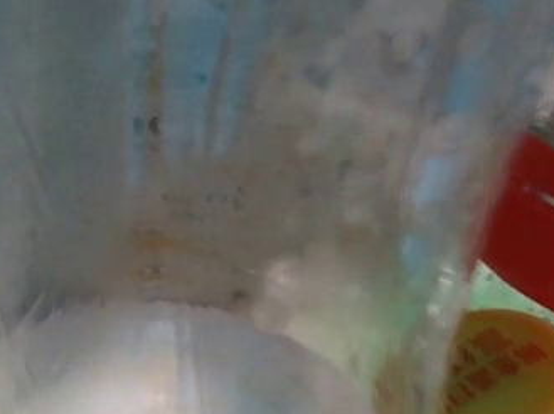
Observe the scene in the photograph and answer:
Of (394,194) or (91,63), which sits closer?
(91,63)

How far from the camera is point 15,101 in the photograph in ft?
0.30

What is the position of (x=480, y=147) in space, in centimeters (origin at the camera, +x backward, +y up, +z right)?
(-11.8, 1.0, 3.4)

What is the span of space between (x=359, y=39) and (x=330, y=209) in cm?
2.8

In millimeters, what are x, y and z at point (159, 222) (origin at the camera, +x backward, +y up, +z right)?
(-106, -3, -19)

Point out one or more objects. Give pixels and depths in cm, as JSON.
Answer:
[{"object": "yellow cap", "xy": [502, 398], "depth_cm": 9.5}]

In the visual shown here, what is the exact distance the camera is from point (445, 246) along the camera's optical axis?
0.12 m

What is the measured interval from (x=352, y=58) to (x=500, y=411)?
5.5 centimetres

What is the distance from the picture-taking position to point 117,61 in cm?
9.4

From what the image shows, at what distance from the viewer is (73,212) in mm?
101

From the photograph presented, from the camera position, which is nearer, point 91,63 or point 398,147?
point 91,63

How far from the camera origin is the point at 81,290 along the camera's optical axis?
10.4 centimetres

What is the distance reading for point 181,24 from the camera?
0.309 feet

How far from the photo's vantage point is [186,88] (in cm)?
9.8

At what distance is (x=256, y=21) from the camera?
0.10m

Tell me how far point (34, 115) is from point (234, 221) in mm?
36

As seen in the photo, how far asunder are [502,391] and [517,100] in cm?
4.8
